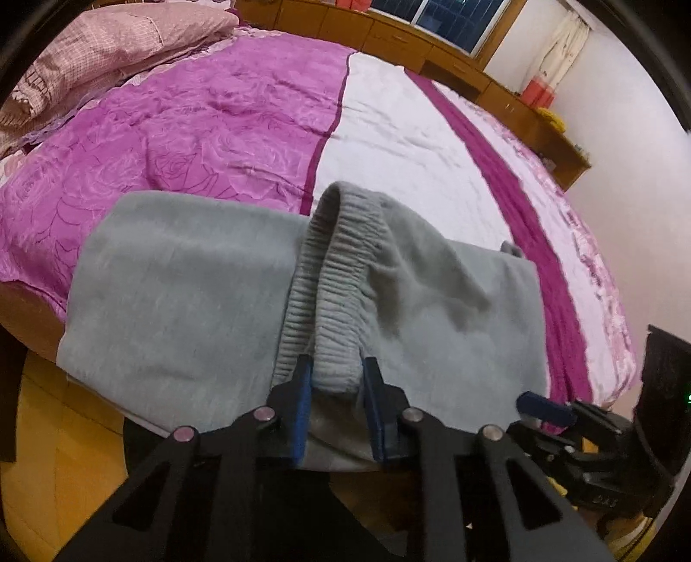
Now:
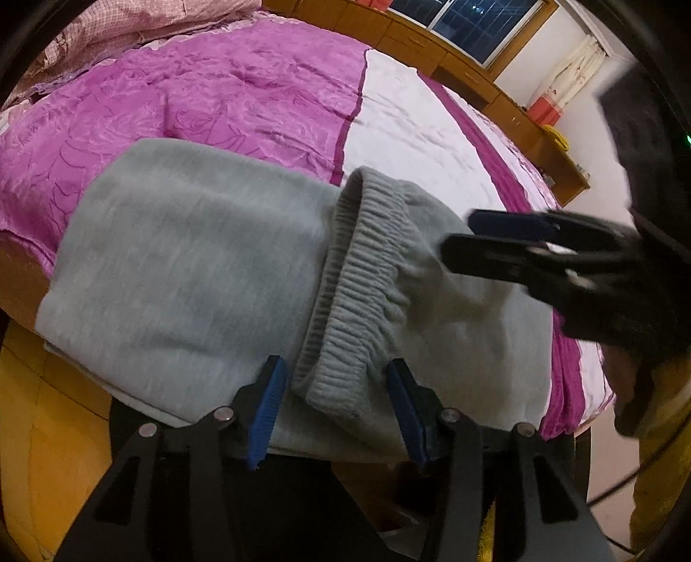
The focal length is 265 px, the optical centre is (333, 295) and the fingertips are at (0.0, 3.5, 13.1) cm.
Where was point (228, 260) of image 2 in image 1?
[203, 298]
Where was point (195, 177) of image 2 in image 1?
[172, 226]
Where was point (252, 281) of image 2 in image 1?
[225, 315]
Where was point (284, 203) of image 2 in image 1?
[250, 240]
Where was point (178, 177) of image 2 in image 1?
[158, 228]
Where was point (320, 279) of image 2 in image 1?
[287, 302]
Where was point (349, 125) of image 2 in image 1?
[325, 143]
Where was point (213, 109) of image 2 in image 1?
[190, 148]
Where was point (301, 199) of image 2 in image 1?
[266, 234]
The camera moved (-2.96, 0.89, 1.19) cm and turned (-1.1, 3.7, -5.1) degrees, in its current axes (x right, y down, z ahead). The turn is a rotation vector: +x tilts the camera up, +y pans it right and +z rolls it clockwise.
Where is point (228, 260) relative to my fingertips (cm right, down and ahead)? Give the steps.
In image 1: (203, 298)
Lens distortion: too large to triangulate
Depth by eye ≈ 11.2 cm
Right of the camera ≈ -4.7 cm
Down from the camera ≈ -1.6 cm
From the fingertips = (right, down, depth) - fingertips = (-4.7, -1.6, 11.2) - (0.0, 3.5, 13.1) = (-4.7, -5.1, -1.9) cm
Is that point where the fingertips would close? no
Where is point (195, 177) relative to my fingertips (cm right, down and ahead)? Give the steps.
In image 1: (172, 226)
Lens distortion: too large to triangulate
Depth by eye ≈ 11.7 cm
Right of the camera ≈ -7.3 cm
Down from the camera ≈ -6.3 cm
From the fingertips = (right, down, depth) - fingertips = (-7.3, -6.3, 11.7) - (0.0, 3.5, 13.1) = (-7.3, -9.8, -1.4) cm
Is that point where the fingertips would close? no
